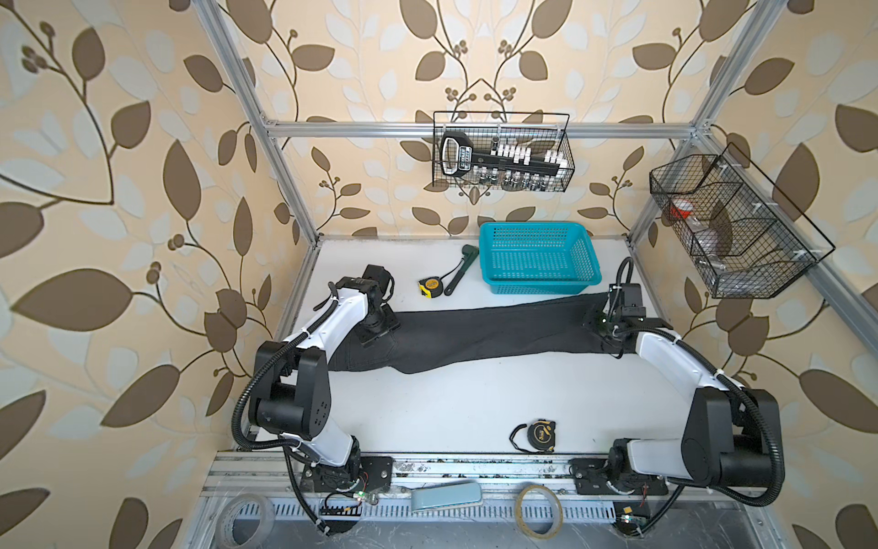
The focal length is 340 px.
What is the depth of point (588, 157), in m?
1.02
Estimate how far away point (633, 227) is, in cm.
122.3
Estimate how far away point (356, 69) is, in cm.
82.9
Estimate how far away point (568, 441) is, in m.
0.81
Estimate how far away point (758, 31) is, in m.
0.74
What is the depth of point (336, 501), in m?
0.75
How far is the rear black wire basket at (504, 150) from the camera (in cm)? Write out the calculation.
Edges: (504, 112), (504, 189)
Actual size ≈ 21.4 cm
Size in the image = 189 - 112 = 77 px
Depth = focal length · actual size / size in the image = 340 · 21.4 / 77 = 94.5 cm
